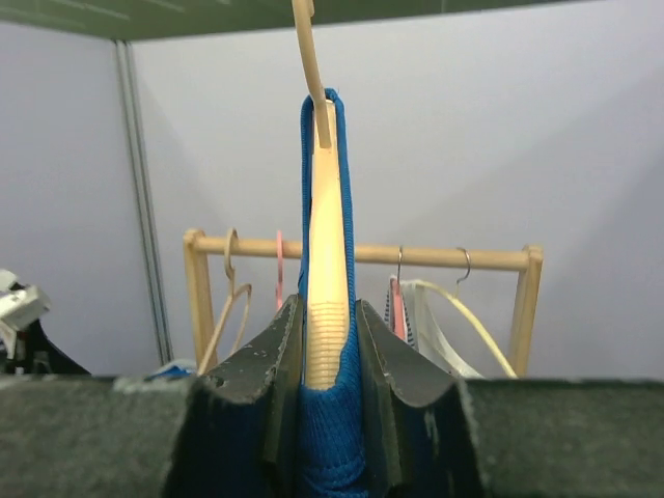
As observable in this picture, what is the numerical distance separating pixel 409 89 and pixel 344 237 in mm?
687

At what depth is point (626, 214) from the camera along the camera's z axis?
0.689 m

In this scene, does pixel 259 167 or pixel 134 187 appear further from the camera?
pixel 134 187

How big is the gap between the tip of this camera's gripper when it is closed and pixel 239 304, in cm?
94.7

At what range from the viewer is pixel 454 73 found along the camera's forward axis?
0.720 metres

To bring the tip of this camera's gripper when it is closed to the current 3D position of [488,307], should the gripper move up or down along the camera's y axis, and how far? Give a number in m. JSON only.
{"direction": "down", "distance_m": 0.088}

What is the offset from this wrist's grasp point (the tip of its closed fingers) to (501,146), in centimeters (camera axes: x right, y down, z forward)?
(30.0, -21.1, 57.8)

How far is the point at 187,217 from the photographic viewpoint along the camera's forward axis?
1.029 m

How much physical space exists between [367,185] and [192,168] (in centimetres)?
43.9

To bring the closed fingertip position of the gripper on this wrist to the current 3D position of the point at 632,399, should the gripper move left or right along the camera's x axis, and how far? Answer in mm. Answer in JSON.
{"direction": "right", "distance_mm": 26}

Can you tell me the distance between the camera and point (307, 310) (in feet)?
0.426

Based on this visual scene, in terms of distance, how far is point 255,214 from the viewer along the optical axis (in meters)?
0.948

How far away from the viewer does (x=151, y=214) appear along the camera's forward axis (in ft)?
3.514

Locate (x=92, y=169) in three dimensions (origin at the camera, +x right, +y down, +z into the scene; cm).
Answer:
(-57.4, -19.8, 95.0)

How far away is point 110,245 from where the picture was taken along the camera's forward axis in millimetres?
1016

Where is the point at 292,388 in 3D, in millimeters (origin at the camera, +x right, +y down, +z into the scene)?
(-8, 23, 71)

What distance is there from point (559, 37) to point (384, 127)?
320 mm

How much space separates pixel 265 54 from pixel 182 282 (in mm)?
632

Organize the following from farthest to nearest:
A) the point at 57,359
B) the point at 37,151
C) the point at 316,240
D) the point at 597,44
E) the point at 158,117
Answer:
the point at 158,117 > the point at 37,151 > the point at 597,44 > the point at 57,359 > the point at 316,240

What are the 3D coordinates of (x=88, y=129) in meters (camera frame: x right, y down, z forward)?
(-0.571, -0.287, 0.928)

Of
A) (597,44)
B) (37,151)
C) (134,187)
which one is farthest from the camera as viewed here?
(134,187)

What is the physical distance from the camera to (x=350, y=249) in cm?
14.9

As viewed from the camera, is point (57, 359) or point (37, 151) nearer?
point (57, 359)

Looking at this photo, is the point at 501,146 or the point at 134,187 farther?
the point at 134,187

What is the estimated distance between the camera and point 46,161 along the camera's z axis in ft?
2.806

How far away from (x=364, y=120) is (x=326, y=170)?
68.1cm

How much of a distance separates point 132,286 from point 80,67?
541mm
